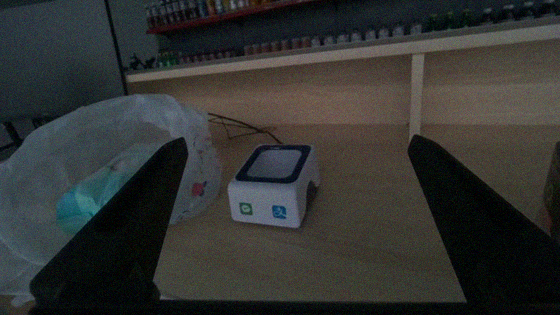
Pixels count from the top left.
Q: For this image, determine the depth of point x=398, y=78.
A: Maybe 0.568 m.
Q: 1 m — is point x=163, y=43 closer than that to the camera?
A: No.
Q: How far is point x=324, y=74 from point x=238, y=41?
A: I'd say 1.736 m.
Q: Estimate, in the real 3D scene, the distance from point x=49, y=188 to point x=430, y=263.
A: roughly 0.540 m
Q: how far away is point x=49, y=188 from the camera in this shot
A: I'd say 0.450 m.
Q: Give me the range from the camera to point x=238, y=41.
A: Somewhere near 2.169 m.
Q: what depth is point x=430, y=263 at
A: 0.277 m.
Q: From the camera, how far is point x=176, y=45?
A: The camera is 2.338 m from point x=176, y=45.
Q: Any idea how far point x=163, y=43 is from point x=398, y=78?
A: They're about 2.215 m apart.
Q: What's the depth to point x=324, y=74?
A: It's 0.635 m away.
